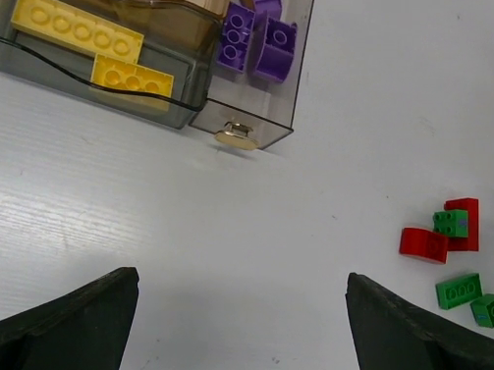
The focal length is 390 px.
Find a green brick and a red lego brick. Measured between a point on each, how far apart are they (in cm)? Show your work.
Green brick: pixel (462, 290), depth ≈ 47.1 cm
Red lego brick: pixel (424, 244), depth ≈ 43.3 cm
Gap across the image ≈ 8.5 cm
Depth gap = 47.1 - 43.3 = 3.8 cm
Total distance = √(gap across the image² + depth gap²) = √(8.5² + 3.8²) = 9.3 cm
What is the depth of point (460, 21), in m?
0.509
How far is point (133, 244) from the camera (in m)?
0.335
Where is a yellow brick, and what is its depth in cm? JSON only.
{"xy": [42, 17], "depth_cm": 30.4}
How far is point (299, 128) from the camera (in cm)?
40.5
